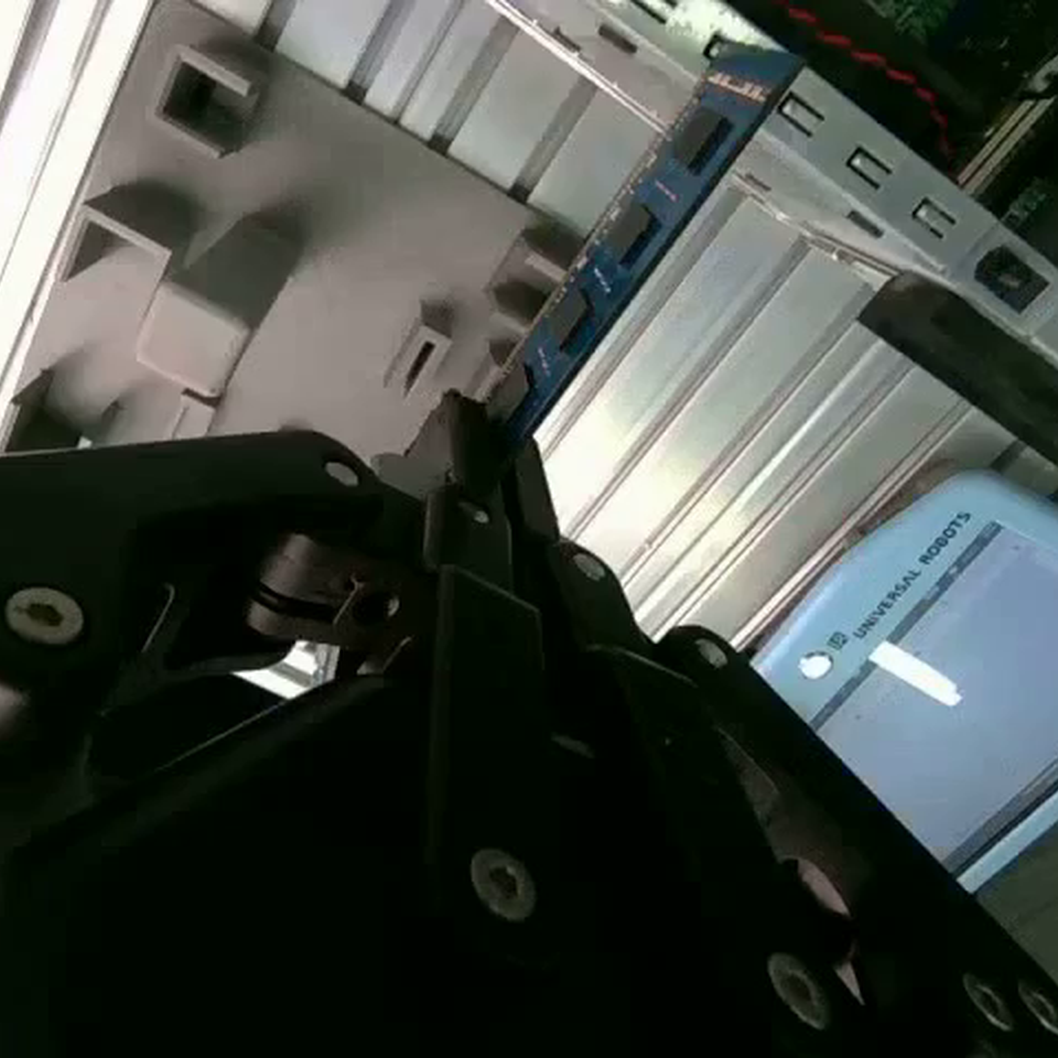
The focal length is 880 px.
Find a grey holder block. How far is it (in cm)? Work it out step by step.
Position in the image: (210, 303)
Edge pixels: (168, 379), (259, 220)
Span in pixels = sqrt((259 - 168)**2 + (379 - 220)**2) = 183 px
True span ~ 7.9 cm
Depth = focal length * true span / span in pixels = 880 * 7.9 / 183 = 38.0 cm
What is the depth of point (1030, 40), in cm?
32.8
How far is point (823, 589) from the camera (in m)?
0.426
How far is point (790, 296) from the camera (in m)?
0.385
